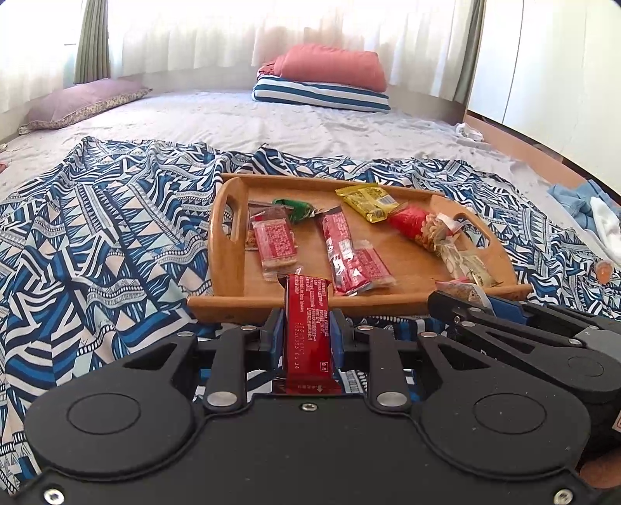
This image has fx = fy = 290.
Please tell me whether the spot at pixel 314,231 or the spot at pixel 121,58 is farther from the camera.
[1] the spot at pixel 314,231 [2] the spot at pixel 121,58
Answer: [2]
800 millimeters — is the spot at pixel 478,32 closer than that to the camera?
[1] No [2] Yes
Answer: [1]
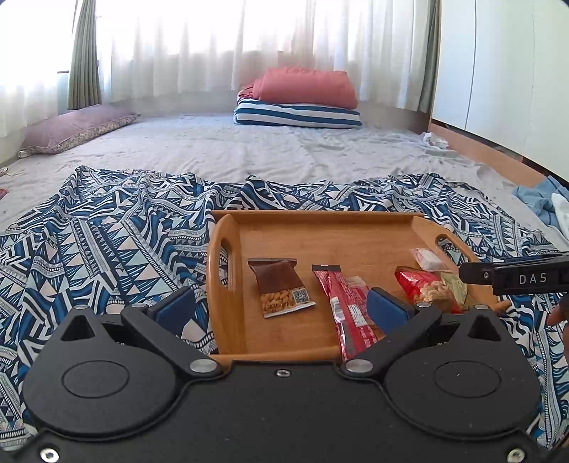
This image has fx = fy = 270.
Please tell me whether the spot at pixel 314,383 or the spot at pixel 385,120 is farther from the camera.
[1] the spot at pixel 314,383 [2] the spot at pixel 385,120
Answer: [2]
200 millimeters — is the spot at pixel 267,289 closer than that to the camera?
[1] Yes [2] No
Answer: [2]
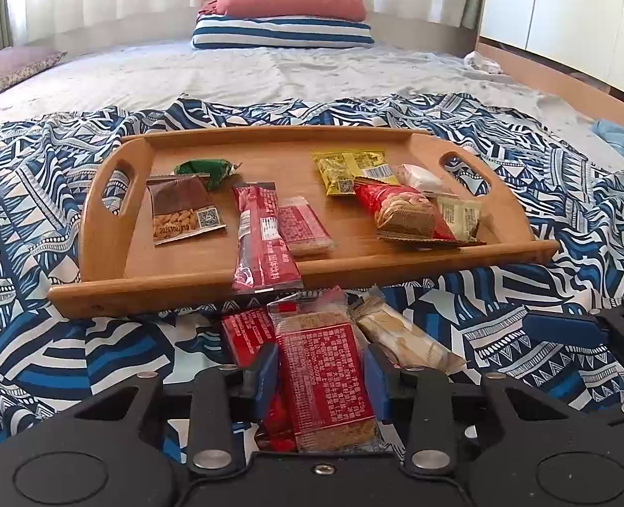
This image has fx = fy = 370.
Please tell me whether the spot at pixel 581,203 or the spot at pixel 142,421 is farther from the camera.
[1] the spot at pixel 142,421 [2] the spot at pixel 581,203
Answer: [2]
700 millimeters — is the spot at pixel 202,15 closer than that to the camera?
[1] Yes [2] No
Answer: [2]
